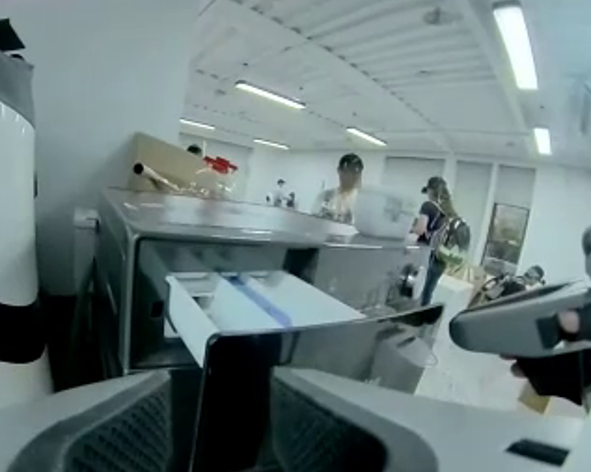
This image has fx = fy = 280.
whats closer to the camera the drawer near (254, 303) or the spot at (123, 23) The drawer near (254, 303).
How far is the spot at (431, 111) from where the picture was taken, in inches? 163.8 inches.
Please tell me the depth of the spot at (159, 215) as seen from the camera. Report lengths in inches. 12.0 inches.
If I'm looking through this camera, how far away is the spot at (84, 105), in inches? 43.1 inches.
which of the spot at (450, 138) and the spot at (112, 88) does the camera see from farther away The spot at (450, 138).
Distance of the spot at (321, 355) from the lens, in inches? 5.0 inches.
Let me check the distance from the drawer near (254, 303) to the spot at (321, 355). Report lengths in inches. 5.3 inches.
